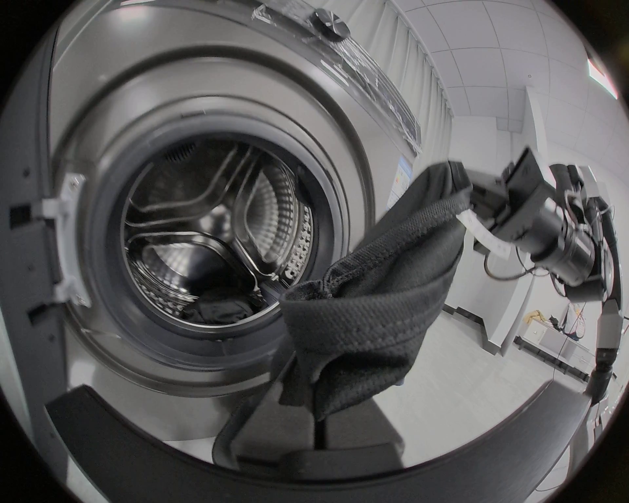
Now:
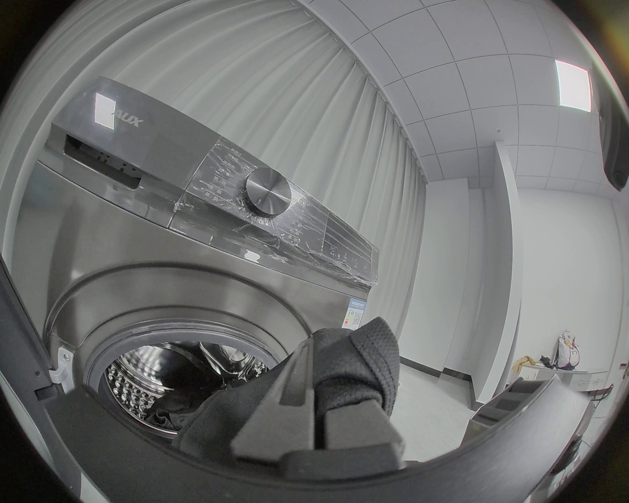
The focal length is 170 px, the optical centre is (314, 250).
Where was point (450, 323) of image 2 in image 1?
[467, 262]
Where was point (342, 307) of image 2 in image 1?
[393, 160]
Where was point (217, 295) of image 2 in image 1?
[282, 94]
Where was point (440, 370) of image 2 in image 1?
[454, 308]
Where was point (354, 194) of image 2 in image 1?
hidden
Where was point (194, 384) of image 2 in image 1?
[225, 285]
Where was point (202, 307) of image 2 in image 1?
[265, 103]
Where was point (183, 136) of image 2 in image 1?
out of view
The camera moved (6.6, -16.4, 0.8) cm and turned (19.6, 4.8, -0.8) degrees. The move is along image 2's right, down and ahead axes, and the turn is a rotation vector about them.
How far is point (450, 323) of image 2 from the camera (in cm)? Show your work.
Match in image 1: (467, 262)
Lens distortion: too large to triangulate
Depth: about 170.6 cm
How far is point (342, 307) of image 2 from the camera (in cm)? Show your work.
Match in image 1: (393, 160)
Lens distortion: too large to triangulate
Depth: about 30.5 cm
